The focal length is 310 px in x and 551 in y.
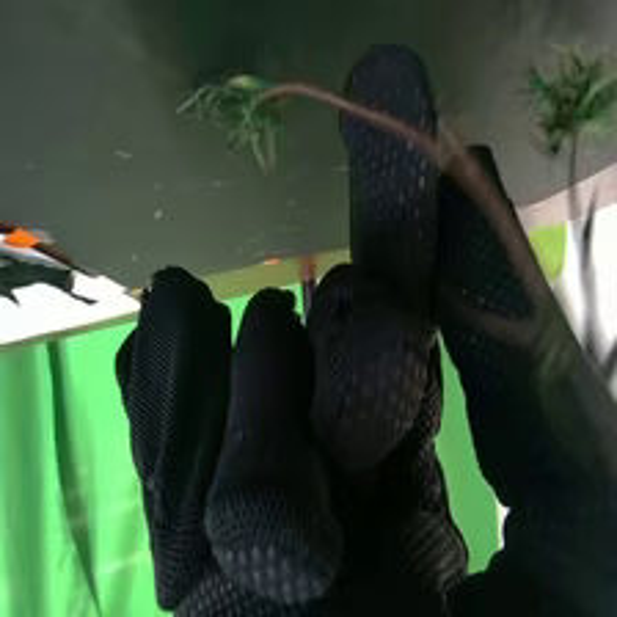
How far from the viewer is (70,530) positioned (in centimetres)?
109.8

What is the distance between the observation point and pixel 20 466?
1101 millimetres

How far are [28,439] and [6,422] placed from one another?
0.08m

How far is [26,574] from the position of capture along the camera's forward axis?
1089 millimetres

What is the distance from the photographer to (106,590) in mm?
1096

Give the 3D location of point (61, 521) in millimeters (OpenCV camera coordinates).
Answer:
(-886, 430, 1095)

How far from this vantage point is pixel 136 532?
1.13m

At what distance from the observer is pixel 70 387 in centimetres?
113.1

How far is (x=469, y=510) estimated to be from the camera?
1.26 m

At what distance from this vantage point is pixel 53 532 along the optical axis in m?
1.09

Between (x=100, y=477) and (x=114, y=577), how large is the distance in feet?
0.67

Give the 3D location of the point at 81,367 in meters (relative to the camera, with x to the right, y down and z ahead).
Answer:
(-0.850, 0.127, 1.139)

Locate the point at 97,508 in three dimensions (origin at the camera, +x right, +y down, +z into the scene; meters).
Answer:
(-0.773, 0.410, 1.115)

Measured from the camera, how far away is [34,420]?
1.11 m
